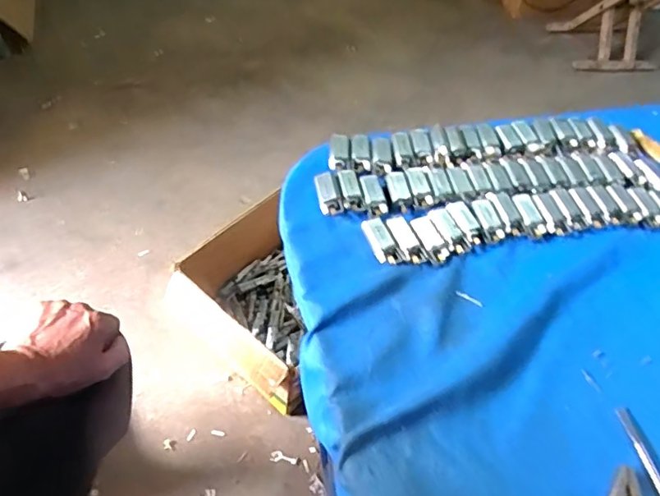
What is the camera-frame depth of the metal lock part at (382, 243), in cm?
46.5
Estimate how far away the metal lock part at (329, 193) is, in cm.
48.9
